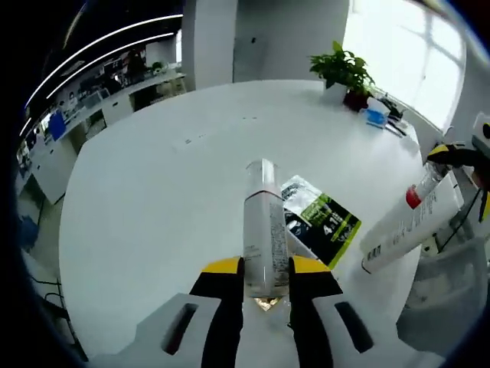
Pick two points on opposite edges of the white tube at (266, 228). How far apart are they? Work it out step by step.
True size ≈ 3.3 cm
Edges: (243, 228), (285, 228)
Apparent size = 285 - 243 = 42 px
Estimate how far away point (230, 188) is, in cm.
28.4
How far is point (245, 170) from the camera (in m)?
0.319
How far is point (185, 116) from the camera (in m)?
0.500
